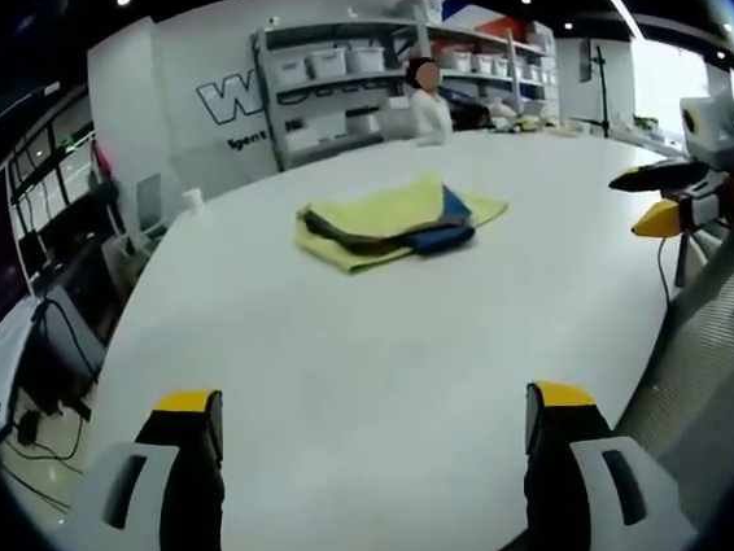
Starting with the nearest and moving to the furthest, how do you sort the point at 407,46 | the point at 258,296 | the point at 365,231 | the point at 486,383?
the point at 486,383, the point at 258,296, the point at 365,231, the point at 407,46

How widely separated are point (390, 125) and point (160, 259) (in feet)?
7.51

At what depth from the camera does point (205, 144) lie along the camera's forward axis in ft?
3.61

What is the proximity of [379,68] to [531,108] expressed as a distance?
223.8 cm

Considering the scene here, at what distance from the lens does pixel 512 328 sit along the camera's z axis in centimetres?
22.0

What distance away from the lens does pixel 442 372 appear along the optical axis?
7.96 inches

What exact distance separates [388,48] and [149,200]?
2858mm

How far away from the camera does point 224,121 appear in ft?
6.64

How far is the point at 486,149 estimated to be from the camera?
845 millimetres

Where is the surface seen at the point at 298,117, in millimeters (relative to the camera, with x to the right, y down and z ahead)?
(-680, -1542, 2328)

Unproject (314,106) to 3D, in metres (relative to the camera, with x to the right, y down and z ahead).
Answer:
(-0.535, -1.668, 2.339)

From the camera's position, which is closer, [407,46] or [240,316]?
[240,316]

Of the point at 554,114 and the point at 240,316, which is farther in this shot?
the point at 554,114

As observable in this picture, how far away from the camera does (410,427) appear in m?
0.17

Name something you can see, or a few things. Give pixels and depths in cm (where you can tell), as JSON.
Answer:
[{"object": "person", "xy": [428, 106]}, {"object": "white table", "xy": [343, 355], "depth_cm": 23.5}, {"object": "folded garment", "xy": [394, 223], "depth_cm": 43.3}]

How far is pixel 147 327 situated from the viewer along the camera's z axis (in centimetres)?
31.4

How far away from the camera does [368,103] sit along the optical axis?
2.56m

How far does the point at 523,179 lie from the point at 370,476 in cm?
63.3
